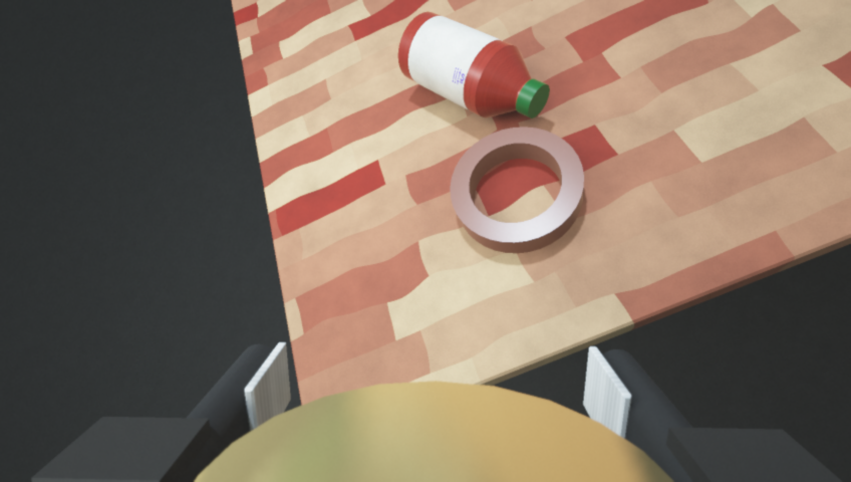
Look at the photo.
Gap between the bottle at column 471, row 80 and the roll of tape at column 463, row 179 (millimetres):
8
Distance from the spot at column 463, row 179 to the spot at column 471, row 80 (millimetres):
85
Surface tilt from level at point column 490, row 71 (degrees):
40
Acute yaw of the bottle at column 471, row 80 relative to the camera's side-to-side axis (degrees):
43
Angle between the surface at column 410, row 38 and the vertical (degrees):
62
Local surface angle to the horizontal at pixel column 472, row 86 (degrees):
55
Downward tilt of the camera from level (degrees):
61
